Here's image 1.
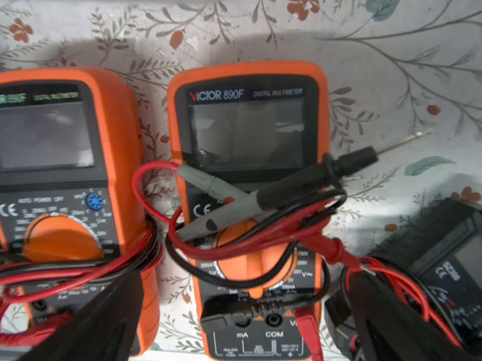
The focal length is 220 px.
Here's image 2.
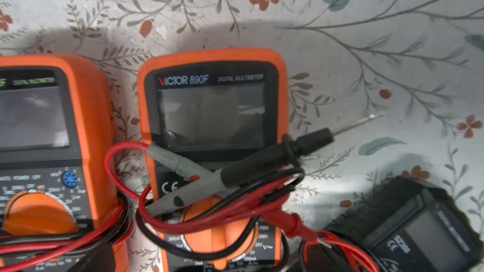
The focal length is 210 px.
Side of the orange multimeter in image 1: left.
